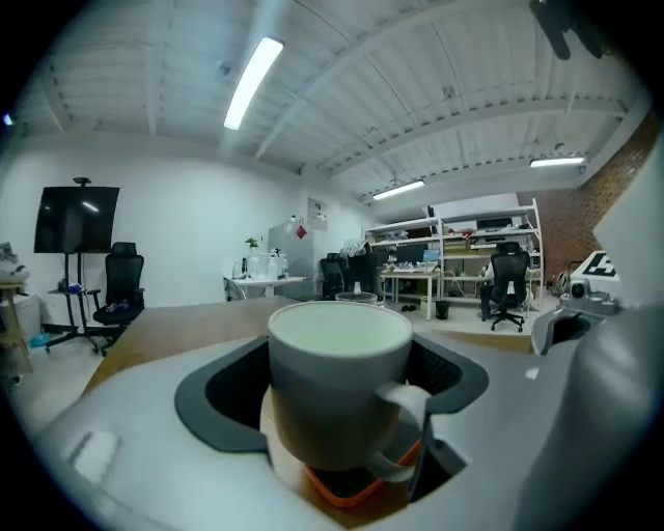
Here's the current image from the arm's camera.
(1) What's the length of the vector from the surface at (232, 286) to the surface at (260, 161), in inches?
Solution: about 87.2 inches
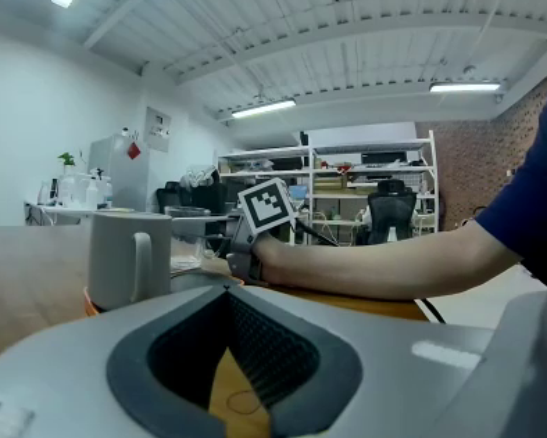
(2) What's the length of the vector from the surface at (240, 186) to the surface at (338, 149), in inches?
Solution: about 73.5 inches
